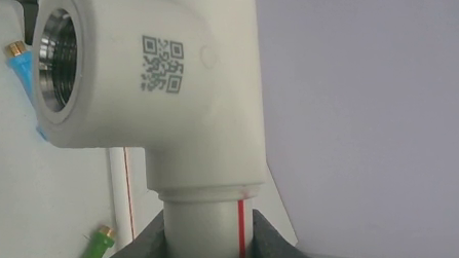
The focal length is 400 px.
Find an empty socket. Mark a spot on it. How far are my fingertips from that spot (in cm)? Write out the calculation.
Where the fingertips would meet: pixel (209, 217), depth ≈ 14.9 cm
Empty socket: pixel (56, 45), depth ≈ 9.5 cm
Forward = object depth − fingertip depth = 9.5 − 14.9 = -5.4 cm
Right of the fingertips ≈ -3.6 cm
Down from the fingertips ≈ -4.7 cm
Straight-line distance = √(forward² + right² + down²) = √((-5.4)² + (-3.6)² + (-4.7)²) = 8.0 cm
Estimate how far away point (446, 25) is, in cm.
46.4
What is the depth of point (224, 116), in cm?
10.4
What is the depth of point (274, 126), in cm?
69.2
